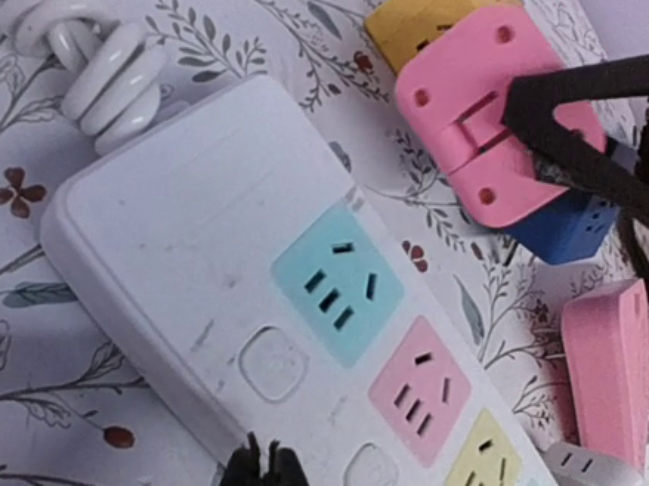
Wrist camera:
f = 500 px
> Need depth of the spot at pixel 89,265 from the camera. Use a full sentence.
The spot at pixel 89,265 has a depth from the camera of 94 millimetres.
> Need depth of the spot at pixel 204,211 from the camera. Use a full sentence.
The spot at pixel 204,211 has a depth from the camera of 113 millimetres.
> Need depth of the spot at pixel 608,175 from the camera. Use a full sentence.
The spot at pixel 608,175 has a depth from the camera of 132 millimetres.
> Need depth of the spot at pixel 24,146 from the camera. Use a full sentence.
The spot at pixel 24,146 has a depth from the camera of 117 millimetres.
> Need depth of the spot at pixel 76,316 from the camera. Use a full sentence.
The spot at pixel 76,316 has a depth from the camera of 116 millimetres.
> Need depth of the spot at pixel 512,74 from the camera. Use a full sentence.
The spot at pixel 512,74 has a depth from the camera of 146 millimetres.
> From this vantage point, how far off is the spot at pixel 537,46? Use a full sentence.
The photo places the spot at pixel 537,46 at a depth of 140 millimetres.
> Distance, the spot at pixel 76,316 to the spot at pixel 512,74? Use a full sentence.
Measured point to point, the spot at pixel 76,316 and the spot at pixel 512,74 are 145 millimetres apart.
